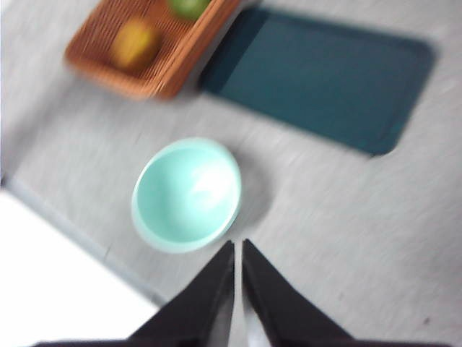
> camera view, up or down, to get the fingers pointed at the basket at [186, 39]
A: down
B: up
B
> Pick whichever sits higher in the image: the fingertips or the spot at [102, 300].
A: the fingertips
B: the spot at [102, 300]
A
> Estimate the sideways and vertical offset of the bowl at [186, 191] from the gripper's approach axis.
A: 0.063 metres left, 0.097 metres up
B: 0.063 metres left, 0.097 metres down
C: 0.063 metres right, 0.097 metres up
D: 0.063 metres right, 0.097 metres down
B
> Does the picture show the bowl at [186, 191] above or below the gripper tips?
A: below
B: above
B
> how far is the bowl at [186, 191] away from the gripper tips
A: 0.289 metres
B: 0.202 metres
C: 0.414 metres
A
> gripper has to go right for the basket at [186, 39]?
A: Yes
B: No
B
